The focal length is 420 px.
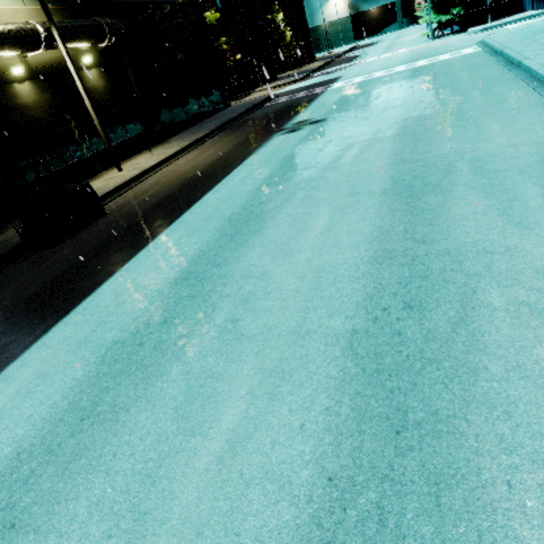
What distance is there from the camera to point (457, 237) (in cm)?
644

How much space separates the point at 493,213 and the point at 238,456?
5566 millimetres

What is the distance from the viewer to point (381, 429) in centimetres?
377

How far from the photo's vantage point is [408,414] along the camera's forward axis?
12.5 feet

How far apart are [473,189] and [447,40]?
1456 inches

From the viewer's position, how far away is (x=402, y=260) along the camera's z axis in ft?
20.6

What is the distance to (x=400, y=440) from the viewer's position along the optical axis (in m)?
3.60

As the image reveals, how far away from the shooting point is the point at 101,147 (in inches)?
875

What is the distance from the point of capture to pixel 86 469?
4.41m

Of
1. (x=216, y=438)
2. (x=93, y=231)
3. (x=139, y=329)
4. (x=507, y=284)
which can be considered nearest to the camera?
(x=216, y=438)

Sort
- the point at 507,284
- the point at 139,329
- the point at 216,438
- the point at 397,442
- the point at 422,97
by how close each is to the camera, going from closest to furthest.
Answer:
the point at 397,442 < the point at 216,438 < the point at 507,284 < the point at 139,329 < the point at 422,97

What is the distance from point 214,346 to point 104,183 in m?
15.2

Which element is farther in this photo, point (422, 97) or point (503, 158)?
point (422, 97)

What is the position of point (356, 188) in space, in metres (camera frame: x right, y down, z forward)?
(1.98, -1.92, 9.73)

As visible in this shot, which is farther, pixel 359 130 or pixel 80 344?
pixel 359 130

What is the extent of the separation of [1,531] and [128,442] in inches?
51.3

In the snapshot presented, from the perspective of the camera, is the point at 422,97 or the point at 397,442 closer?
the point at 397,442

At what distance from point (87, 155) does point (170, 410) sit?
64.0 feet

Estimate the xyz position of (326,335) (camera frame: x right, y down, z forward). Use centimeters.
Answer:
(69, 80, 522)

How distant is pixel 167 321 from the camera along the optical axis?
673 cm

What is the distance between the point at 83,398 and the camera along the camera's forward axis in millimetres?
5537

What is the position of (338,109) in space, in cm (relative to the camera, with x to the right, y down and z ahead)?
(322, -776, 2037)

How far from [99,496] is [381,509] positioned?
269 cm
